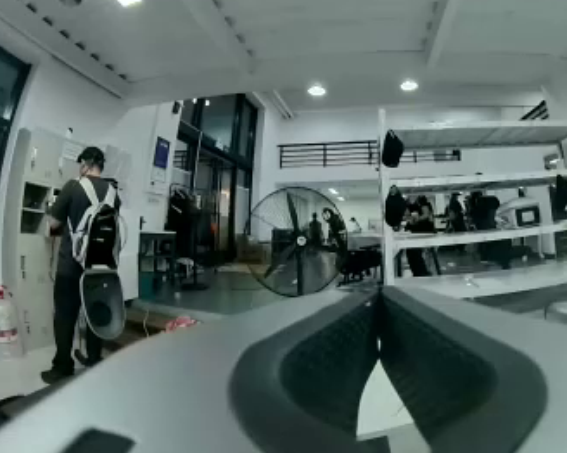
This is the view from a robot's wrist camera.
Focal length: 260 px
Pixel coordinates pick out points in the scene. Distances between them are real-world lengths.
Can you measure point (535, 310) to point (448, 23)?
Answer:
approx 272.9 cm
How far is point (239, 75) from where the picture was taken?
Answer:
Approximately 265.5 cm.
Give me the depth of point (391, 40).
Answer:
Depth: 190.0 cm.
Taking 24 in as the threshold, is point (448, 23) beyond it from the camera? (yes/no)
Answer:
yes
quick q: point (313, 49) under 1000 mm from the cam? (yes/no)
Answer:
no
